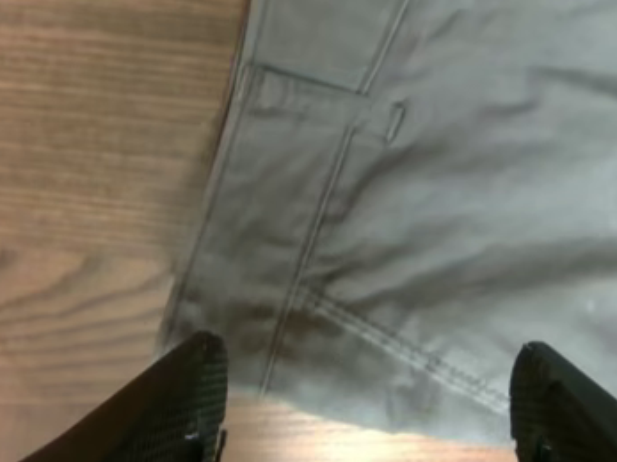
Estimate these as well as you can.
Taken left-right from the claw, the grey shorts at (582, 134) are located 2.8 inches to the right.
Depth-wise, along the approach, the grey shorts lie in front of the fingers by 4.2 inches.
